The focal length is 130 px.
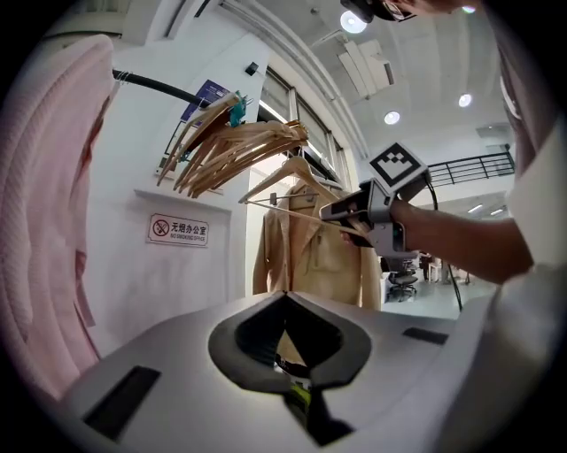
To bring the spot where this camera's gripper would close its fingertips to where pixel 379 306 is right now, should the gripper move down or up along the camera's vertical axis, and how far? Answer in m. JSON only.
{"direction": "down", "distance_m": 0.209}

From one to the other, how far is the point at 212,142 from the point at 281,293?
1.298 feet

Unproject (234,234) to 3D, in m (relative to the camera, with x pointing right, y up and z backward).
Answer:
(-0.238, -0.045, -0.627)

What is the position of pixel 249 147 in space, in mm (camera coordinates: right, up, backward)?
(-61, 142, -219)

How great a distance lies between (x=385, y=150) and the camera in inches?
5.78

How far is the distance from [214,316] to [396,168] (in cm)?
23.6

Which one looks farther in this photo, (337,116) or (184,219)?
(337,116)

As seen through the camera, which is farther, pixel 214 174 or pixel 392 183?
pixel 214 174

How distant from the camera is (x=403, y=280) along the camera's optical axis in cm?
215.3

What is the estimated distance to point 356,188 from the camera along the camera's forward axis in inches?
139.14

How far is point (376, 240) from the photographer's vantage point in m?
0.172

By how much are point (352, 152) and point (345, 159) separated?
1.227 ft

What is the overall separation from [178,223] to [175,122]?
491 mm

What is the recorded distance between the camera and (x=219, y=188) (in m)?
0.579

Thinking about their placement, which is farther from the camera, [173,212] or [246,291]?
[246,291]

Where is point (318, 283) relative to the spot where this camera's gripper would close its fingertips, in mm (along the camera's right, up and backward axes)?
(115, -150, -330)

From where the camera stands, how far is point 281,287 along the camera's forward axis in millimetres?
502

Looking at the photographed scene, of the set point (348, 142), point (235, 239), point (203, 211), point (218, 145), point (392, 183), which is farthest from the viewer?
point (348, 142)

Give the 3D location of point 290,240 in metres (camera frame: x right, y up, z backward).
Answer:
(0.029, -0.062, -0.569)

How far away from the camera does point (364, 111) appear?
9.988 ft

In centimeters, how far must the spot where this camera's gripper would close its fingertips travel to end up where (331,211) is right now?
16.7

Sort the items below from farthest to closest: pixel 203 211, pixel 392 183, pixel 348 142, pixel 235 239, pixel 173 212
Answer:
pixel 348 142 > pixel 235 239 > pixel 203 211 > pixel 173 212 > pixel 392 183

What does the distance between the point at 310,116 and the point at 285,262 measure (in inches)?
155.45

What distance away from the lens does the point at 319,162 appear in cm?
215.3

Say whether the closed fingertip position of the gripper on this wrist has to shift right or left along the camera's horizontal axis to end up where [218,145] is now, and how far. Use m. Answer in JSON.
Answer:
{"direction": "left", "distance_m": 0.192}

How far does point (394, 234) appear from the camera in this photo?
0.157 m

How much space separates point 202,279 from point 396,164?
0.696m
